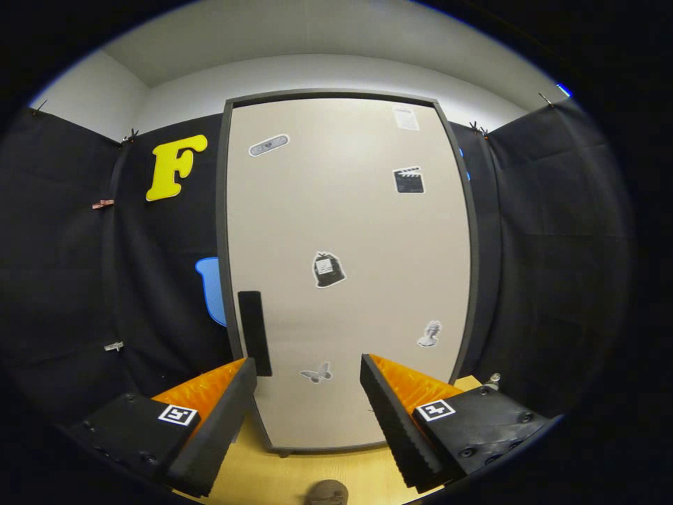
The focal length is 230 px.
The direct distance between the butterfly seen at [318, 375] and the clapperboard seen at [408, 181] works out to 36.0 centimetres.
The direct distance between the small bust seen at [429, 334] and the slim black vertical handle seen at [254, 334] works out to 26.6 centimetres.
The direct distance between the point at [388, 291] and the point at [298, 391] works out to 23.7 centimetres.
The direct distance between the point at [371, 240] and the point at [218, 357] works out to 81.2 centimetres.
